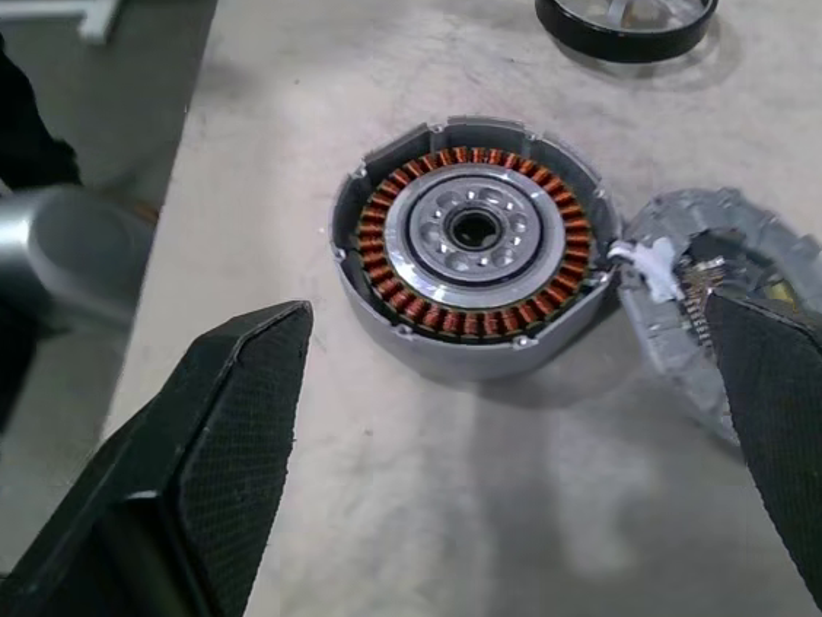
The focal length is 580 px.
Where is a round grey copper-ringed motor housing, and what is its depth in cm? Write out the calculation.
Position in the image: (470, 244)
Endpoints: (352, 304), (603, 190)
Span in the image = sqrt((603 - 352)^2 + (304 - 190)^2) = 276 px
Physical span: about 9.3 cm
Distance = focal length * physical span / span in the image = 580 * 9.3 / 276 = 19.5 cm
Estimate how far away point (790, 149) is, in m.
0.25
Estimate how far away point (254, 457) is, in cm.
7.5
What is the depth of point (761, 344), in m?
0.09
